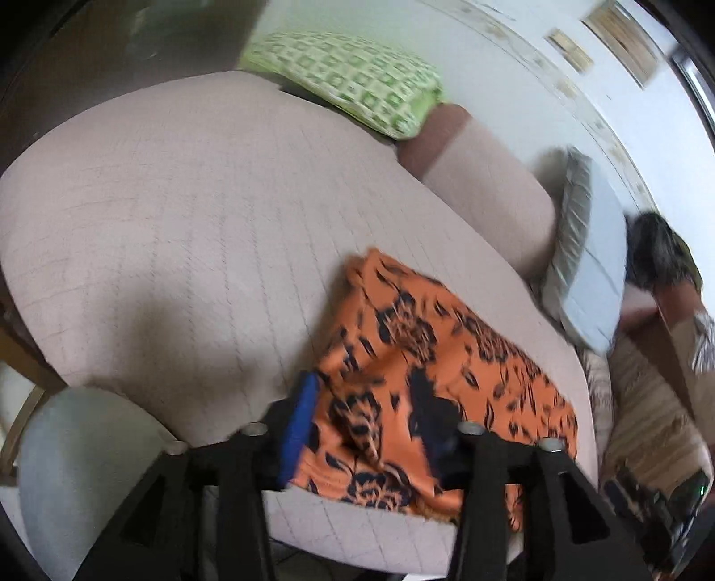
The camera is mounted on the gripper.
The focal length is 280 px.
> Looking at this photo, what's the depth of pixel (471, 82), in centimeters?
56.2 centimeters
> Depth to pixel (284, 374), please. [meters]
0.207 meters
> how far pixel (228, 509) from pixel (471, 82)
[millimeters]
932 millimeters
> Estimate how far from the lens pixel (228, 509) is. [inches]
1.7 inches
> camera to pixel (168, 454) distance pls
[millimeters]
56 millimeters
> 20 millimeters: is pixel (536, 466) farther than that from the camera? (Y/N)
Y
